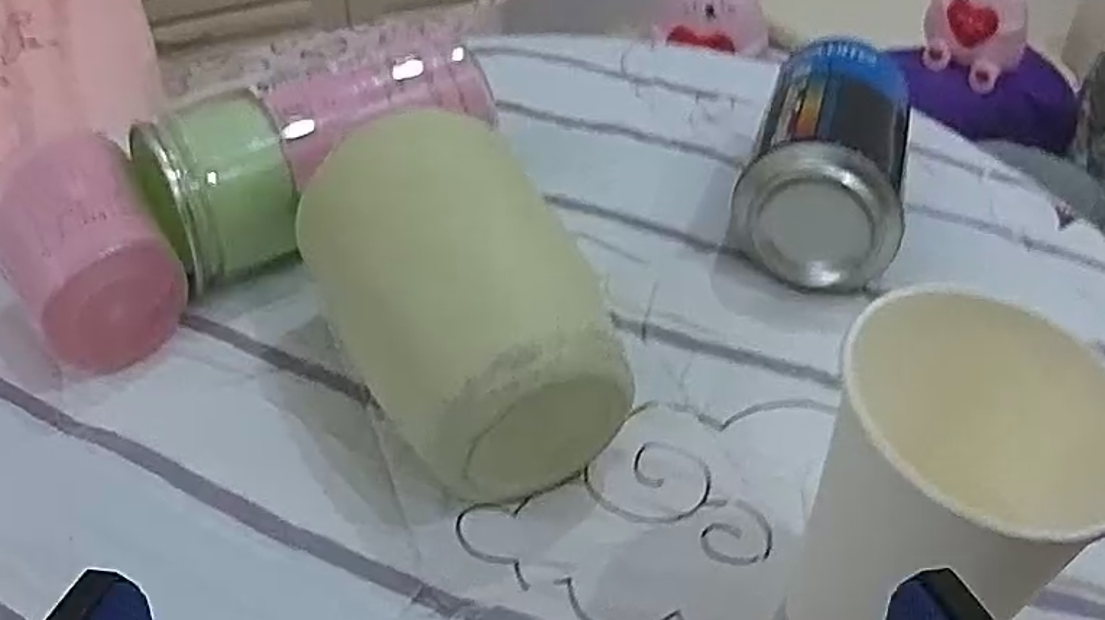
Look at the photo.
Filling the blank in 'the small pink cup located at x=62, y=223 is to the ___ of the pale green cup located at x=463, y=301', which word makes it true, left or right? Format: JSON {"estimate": "left"}
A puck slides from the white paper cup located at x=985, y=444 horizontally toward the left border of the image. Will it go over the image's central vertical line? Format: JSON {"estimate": "yes"}
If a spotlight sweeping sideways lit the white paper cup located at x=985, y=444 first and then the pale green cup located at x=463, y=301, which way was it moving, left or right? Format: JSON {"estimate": "left"}
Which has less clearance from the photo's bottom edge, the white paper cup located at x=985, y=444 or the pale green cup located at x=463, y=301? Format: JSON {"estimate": "the white paper cup"}
